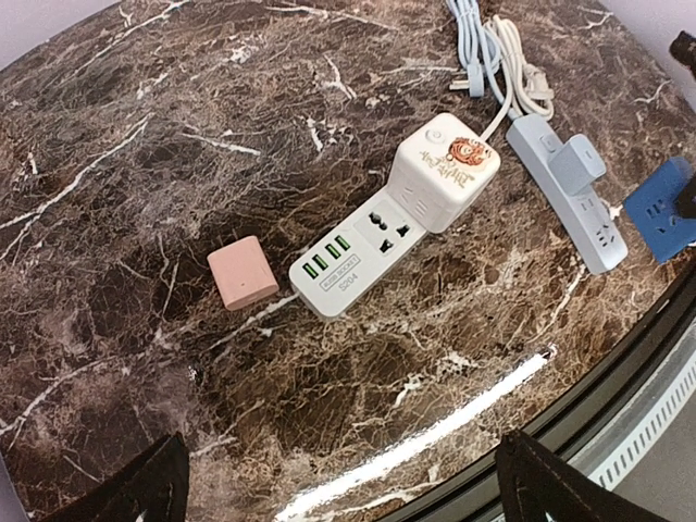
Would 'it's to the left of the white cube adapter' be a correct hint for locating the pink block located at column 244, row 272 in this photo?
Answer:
yes
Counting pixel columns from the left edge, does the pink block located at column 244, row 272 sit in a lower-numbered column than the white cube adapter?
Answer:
yes
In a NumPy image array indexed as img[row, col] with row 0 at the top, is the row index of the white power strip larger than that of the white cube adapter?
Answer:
yes
